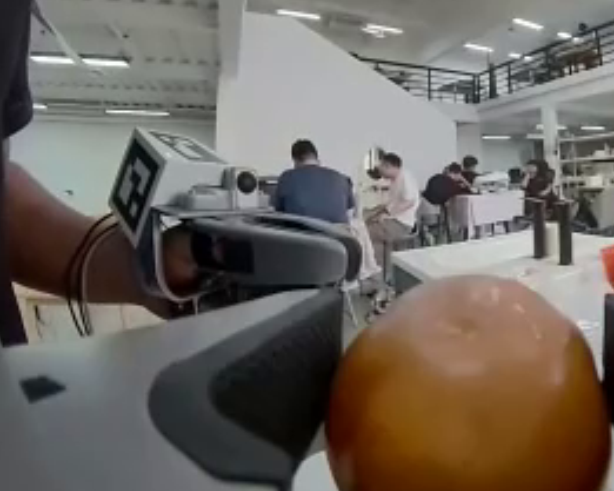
- the spot at pixel x=194, y=153 depth (from camera): 29 cm.
- farther from lens, the spot at pixel x=281, y=132 or the spot at pixel x=570, y=261: The spot at pixel x=281, y=132.
- camera range to the spot at pixel x=248, y=85: 461 cm.
- camera depth of the spot at pixel x=179, y=146: 29 cm.
- the spot at pixel x=314, y=17 distance to camera: 626 cm.
